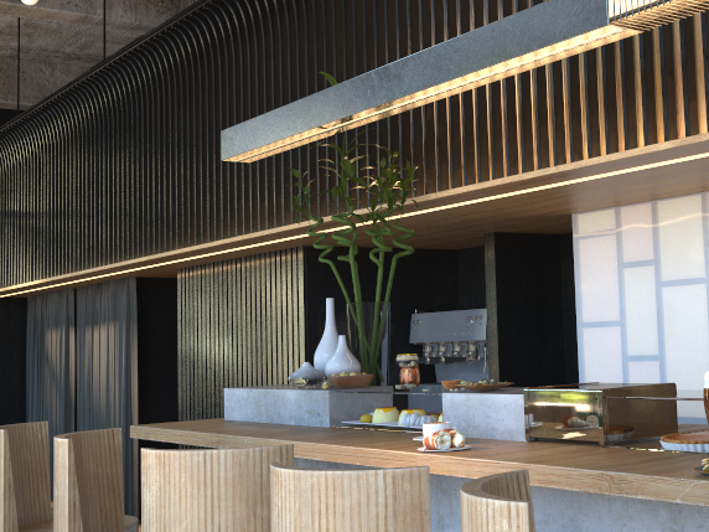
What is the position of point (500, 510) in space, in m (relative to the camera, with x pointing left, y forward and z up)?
(-0.24, 1.83, -0.41)

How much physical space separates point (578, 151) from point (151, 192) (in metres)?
4.45

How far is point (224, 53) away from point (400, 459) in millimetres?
4232

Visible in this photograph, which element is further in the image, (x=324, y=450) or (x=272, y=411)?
(x=272, y=411)

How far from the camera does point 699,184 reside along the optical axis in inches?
184

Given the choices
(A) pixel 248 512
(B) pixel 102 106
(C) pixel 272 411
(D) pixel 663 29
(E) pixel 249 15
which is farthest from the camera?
(B) pixel 102 106

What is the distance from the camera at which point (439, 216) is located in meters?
5.70

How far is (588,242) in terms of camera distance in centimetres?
563

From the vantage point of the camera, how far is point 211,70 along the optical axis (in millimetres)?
7242

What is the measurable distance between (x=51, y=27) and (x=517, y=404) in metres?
8.40

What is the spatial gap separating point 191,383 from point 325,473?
250 inches

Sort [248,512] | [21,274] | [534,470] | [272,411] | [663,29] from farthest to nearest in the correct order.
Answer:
[21,274]
[272,411]
[663,29]
[248,512]
[534,470]

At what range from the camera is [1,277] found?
37.1 ft

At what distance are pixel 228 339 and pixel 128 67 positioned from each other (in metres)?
2.09

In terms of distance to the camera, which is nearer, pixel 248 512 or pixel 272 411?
pixel 248 512

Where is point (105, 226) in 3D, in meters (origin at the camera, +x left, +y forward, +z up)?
(1.87, 8.82, 0.31)

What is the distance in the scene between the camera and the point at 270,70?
21.5 ft

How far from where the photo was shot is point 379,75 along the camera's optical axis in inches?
170

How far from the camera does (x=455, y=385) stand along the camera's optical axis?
3941 millimetres

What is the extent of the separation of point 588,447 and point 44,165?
7915 mm

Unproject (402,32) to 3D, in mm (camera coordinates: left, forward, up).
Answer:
(-228, 5318, 1127)

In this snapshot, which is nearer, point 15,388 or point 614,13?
point 614,13

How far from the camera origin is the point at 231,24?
6885mm
